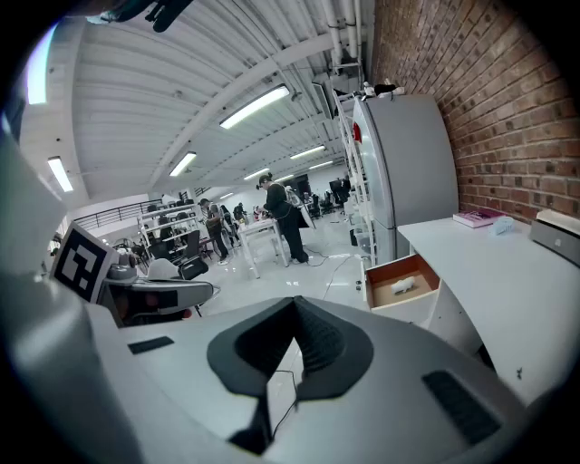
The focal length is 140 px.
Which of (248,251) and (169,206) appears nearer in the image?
(248,251)

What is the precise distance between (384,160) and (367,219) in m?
0.712

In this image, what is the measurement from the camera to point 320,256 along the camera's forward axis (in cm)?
227.5

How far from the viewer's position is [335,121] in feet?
10.111

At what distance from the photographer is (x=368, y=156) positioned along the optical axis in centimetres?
82.8

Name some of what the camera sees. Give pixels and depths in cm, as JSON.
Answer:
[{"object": "drawer", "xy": [398, 287], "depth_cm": 51.9}]

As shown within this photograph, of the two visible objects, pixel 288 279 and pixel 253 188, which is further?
pixel 253 188

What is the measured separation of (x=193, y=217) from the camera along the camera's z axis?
3.564 meters

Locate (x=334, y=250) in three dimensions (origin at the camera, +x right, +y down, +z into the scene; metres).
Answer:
(0.718, 0.357, 2.335)

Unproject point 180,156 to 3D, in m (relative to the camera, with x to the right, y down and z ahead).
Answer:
(-2.678, -1.753, 2.489)

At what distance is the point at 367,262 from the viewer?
165.3 cm

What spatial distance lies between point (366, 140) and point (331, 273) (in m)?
1.491

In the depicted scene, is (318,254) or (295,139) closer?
(318,254)

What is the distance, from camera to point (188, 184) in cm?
377.1

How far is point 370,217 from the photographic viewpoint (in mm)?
1268

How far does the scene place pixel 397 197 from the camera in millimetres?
701

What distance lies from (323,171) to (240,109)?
3257 mm

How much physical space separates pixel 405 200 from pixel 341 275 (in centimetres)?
116.3
